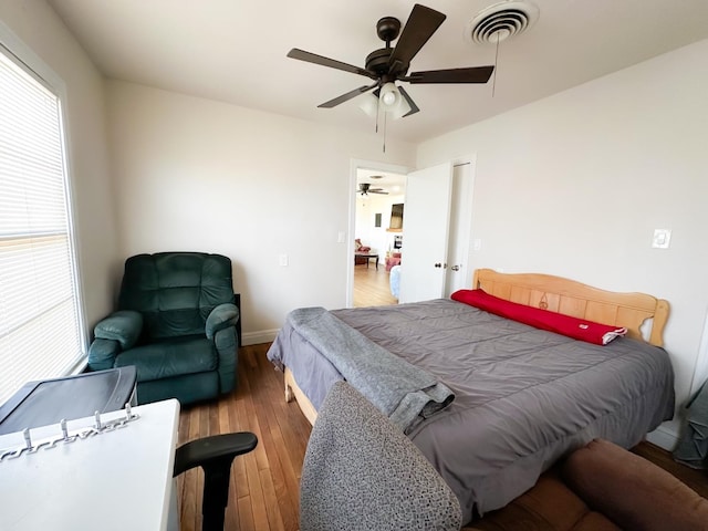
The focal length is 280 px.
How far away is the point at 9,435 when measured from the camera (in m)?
0.77

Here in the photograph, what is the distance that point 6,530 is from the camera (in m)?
0.52

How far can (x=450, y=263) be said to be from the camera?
11.1ft

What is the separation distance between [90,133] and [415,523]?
2901 millimetres

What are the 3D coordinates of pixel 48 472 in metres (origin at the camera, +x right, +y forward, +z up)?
(-0.71, 0.66, -0.48)

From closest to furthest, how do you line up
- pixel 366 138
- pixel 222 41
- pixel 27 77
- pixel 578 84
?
pixel 27 77, pixel 222 41, pixel 578 84, pixel 366 138

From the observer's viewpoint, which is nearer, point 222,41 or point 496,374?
point 496,374

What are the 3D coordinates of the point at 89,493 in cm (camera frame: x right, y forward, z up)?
(-56, 60, -48)

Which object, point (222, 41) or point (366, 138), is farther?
point (366, 138)

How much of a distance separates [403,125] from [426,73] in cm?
172

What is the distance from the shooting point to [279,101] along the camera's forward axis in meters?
2.66

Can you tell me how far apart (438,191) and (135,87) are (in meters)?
3.04

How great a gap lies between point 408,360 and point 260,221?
222 centimetres

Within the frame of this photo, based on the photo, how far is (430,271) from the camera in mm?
3391

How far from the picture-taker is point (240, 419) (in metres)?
1.98

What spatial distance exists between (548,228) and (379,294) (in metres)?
3.54

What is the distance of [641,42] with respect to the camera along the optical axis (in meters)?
1.69

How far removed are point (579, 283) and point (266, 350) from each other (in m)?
2.98

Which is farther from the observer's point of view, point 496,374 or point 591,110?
point 591,110

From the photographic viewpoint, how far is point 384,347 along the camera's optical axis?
5.53 ft

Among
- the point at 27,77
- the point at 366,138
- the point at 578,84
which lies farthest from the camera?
the point at 366,138

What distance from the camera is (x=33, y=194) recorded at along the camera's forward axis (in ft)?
4.67

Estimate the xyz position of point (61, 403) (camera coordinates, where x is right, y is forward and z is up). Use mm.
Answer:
(-1067, 1032, -502)
